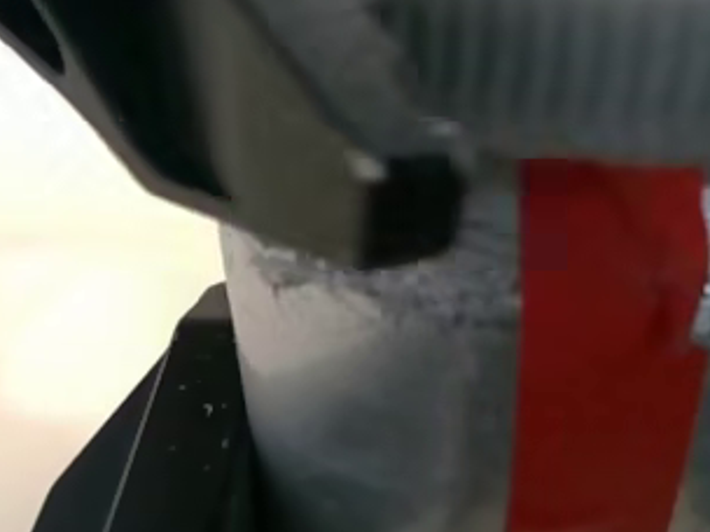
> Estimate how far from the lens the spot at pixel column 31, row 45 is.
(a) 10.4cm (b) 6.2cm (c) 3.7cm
b
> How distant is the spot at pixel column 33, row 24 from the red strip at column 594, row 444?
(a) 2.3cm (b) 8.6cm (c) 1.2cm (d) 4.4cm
d
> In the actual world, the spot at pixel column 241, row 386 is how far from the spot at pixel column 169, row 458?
0.8cm
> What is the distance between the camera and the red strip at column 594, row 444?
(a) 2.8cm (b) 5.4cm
b
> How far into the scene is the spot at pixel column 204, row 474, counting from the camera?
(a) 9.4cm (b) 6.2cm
b
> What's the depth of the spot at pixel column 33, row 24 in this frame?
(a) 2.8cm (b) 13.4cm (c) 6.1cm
c
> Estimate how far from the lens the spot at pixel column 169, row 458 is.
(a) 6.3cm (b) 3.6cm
a
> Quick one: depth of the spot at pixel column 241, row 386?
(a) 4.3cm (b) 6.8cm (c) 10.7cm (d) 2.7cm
b
